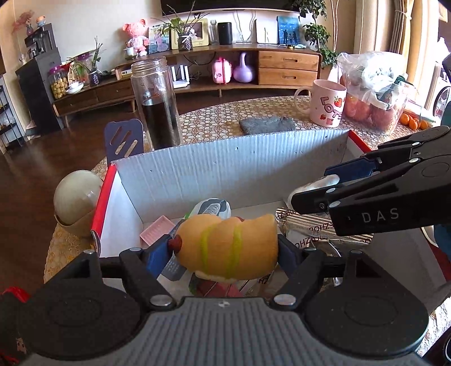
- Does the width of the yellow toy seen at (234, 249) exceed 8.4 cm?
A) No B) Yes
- A)
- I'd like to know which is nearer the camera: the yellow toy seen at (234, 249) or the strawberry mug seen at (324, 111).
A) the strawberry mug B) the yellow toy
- B)
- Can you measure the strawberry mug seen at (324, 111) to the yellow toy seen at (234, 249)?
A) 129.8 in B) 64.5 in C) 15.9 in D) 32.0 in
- C)
